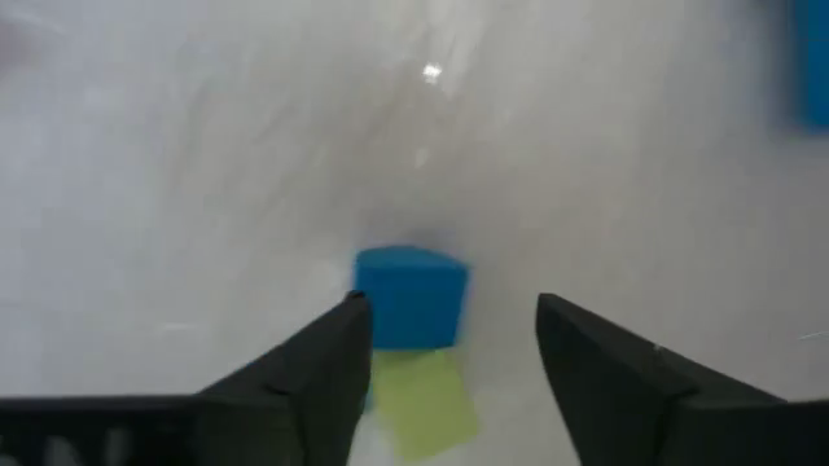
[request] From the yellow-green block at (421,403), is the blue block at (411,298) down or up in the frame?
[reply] up
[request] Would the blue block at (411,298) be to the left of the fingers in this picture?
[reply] Yep.
